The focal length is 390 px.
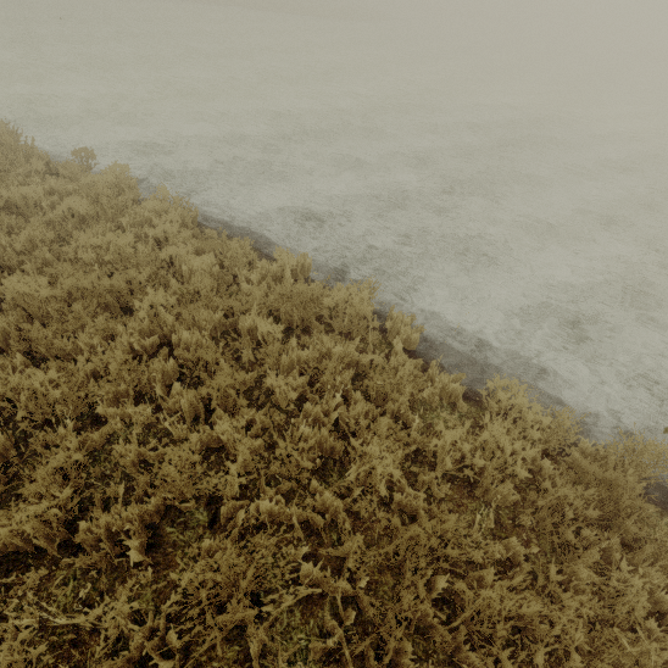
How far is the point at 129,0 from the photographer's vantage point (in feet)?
110

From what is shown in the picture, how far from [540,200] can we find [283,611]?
10.7 m

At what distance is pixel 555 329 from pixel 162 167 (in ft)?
29.3

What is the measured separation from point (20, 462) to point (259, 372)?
2.40 m

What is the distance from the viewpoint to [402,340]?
515 cm

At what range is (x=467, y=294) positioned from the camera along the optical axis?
6.63m

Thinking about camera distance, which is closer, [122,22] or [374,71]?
[374,71]

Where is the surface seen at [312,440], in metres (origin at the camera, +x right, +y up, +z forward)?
(-0.21, -1.02, 3.69)

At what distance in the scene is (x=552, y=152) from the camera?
43.7 feet

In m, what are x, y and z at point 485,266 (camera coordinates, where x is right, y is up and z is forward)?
(2.86, 1.26, 7.38)

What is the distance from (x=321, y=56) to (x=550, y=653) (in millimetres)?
29463

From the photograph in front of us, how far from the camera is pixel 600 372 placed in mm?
5561

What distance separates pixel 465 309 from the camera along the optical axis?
6.32m

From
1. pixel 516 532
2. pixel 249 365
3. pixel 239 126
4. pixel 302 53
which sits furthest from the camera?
pixel 302 53

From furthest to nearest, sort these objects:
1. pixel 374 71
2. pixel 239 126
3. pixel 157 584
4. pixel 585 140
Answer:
pixel 374 71, pixel 585 140, pixel 239 126, pixel 157 584

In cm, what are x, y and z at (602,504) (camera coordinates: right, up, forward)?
(248, -158, 356)

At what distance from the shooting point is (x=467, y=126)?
14769mm

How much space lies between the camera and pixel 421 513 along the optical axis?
11.2 ft

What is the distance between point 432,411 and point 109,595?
11.3 feet

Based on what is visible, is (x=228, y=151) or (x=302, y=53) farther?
(x=302, y=53)

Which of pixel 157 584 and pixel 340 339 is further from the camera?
pixel 340 339
